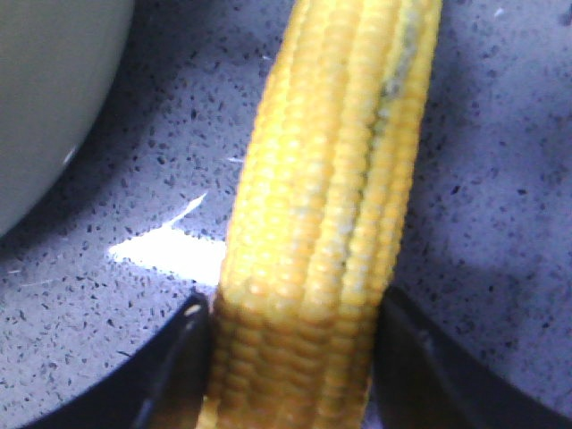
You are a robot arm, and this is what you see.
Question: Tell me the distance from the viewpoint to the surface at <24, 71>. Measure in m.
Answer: Approx. 0.112 meters

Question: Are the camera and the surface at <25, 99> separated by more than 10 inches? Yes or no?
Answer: No

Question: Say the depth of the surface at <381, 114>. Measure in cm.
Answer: Approx. 9.9 centimeters

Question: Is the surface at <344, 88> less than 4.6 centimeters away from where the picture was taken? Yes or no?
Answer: No

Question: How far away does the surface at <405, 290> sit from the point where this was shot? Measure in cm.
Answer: Approx. 14.2 centimeters

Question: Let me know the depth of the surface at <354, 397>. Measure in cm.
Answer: Approx. 9.7 centimeters

